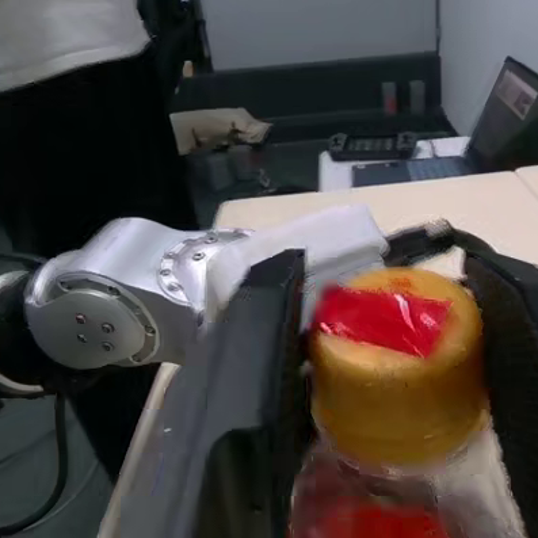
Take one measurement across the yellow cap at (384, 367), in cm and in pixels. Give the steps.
Real size ≈ 2.6 cm
Edges: (314, 369), (482, 365)
Apparent size = √((482 − 314)² + (369 − 365)²) = 168 px
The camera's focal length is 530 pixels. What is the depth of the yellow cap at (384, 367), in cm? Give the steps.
Depth = focal length × real size ÷ apparent size = 530 × 2.6 ÷ 168 = 8.2 cm
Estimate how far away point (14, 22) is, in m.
0.71
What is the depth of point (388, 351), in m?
0.08
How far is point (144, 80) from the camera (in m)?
0.84
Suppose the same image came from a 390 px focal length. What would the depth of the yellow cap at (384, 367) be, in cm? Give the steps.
Depth = focal length × real size ÷ apparent size = 390 × 2.6 ÷ 168 = 6.0 cm
